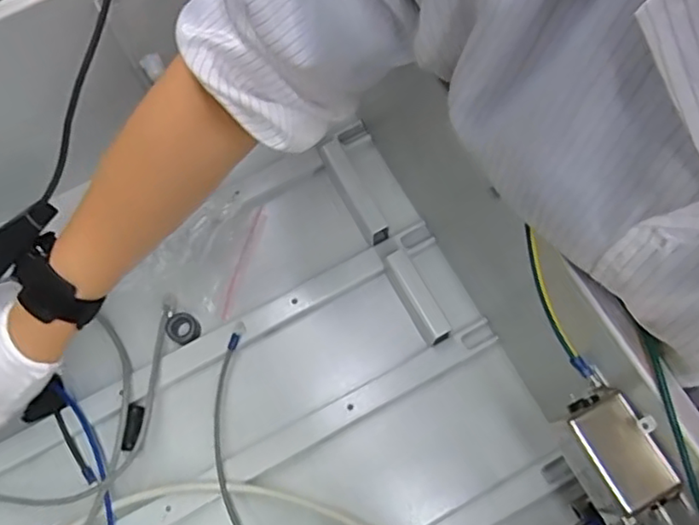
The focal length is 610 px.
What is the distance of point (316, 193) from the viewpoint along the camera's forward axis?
0.621 metres

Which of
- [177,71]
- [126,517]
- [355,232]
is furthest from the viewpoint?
[355,232]

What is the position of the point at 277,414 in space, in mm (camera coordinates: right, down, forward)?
(-65, 137, 547)

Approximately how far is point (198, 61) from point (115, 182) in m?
0.117

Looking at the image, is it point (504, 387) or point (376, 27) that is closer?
point (376, 27)

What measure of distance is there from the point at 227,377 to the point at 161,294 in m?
0.110

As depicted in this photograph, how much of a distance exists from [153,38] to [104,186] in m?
0.167

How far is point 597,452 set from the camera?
0.356 metres

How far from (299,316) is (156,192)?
0.201 metres

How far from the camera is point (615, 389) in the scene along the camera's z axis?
0.374 meters

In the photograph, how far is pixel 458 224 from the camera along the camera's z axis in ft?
1.922

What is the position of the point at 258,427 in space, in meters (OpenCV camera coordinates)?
(-0.081, 0.147, 0.542)

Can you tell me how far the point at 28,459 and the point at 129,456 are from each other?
0.106 meters

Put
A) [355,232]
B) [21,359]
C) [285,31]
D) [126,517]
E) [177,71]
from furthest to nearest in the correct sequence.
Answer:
[355,232], [126,517], [21,359], [177,71], [285,31]

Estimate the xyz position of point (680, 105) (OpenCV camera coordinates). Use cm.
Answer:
(11.6, -5.5, 21.1)

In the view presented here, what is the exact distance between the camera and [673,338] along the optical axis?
0.299 meters

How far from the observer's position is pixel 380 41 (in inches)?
12.96

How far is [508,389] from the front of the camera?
54.3cm

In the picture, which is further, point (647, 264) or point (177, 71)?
point (177, 71)

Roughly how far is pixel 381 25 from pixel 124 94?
35.2cm

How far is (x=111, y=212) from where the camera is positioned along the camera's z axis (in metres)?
0.427

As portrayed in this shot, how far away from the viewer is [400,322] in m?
0.572

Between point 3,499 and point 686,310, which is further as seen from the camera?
point 3,499
